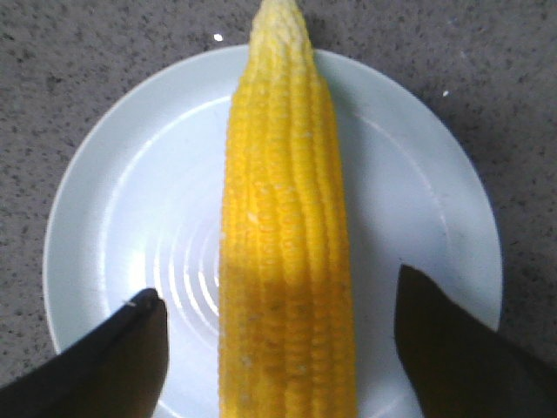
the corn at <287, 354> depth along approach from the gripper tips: 0.012 metres.
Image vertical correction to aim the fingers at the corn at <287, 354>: Down.
